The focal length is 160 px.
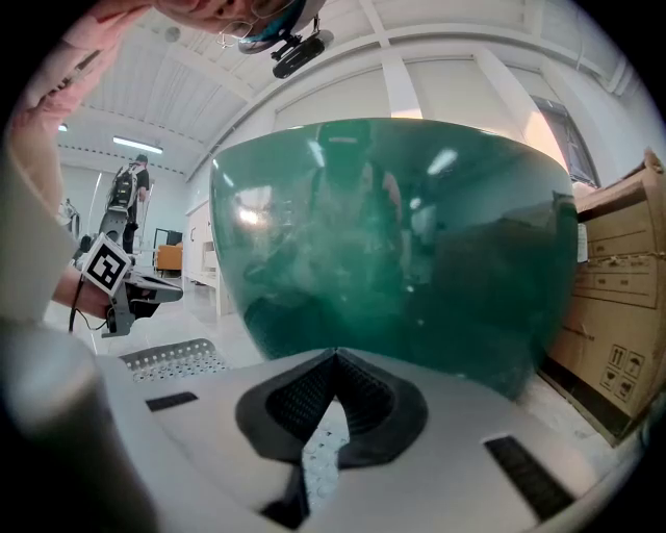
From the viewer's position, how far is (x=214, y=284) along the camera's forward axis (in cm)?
86.1

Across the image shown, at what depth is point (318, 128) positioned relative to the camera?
21.8 centimetres

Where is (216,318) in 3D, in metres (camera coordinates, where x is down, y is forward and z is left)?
(0.267, 0.770, 0.666)

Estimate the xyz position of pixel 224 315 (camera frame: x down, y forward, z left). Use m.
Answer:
(0.266, 0.821, 0.651)

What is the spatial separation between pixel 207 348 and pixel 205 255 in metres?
0.835

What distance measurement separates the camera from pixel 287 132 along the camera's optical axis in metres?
0.241

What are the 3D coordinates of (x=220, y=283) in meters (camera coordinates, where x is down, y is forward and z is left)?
(0.069, 0.801, 0.653)

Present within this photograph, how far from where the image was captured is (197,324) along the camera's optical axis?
62.7 centimetres

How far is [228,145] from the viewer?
2.101m

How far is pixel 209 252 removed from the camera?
0.940 meters

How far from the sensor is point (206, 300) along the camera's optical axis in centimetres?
110.8

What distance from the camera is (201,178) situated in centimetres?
263.9

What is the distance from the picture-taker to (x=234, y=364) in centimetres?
39.6
